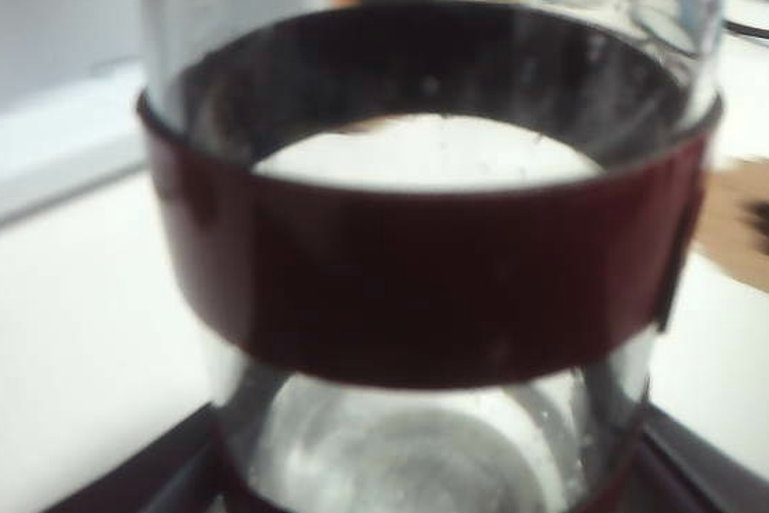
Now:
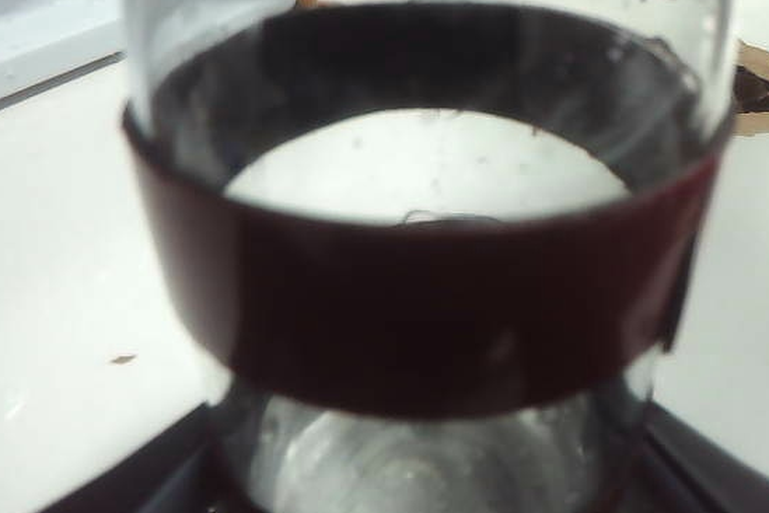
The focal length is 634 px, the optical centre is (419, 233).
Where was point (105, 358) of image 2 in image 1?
out of view
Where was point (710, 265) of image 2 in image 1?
out of view
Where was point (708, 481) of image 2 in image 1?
on the gripper
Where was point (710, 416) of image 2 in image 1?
out of view
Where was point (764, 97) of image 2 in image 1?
out of view
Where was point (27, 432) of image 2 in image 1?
out of view
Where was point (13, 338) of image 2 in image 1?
out of view
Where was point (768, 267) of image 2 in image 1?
out of view
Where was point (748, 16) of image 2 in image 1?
out of view
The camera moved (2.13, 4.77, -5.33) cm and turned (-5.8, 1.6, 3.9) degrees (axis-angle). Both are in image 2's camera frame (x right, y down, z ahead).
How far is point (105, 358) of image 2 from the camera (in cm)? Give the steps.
Match in image 1: out of view, so can't triangulate
Depth by eye ≈ 18.1 cm
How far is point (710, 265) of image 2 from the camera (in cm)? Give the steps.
Match in image 1: out of view, so can't triangulate
Depth by eye ≈ 19.7 cm
